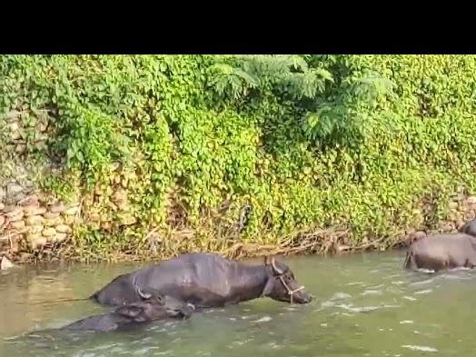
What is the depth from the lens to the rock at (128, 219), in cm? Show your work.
Opposite edges: (119, 220), (136, 220)
True size across the view ~ 31.6 cm
Size in the image = 136 - 119 = 17 px
Focal length ~ 750 px
Distance = focal length * true size / size in the image = 750 * 31.6 / 17 = 1394.1 cm
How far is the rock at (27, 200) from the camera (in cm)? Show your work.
Opposite edges: (17, 202), (38, 201)
True size across the view ~ 35.5 cm
Size in the image = sqrt((38 - 17)**2 + (202 - 201)**2) = 21 px
Distance = focal length * true size / size in the image = 750 * 35.5 / 21 = 1267.9 cm
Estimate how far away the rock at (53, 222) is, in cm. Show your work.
Opposite edges: (43, 223), (62, 221)
True size across the view ~ 32.4 cm
Size in the image = sqrt((62 - 43)**2 + (223 - 221)**2) = 19 px
Distance = focal length * true size / size in the image = 750 * 32.4 / 19 = 1278.9 cm
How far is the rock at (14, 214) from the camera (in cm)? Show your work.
Opposite edges: (5, 215), (24, 215)
True size across the view ~ 31.9 cm
Size in the image = 24 - 5 = 19 px
Distance = focal length * true size / size in the image = 750 * 31.9 / 19 = 1259.2 cm
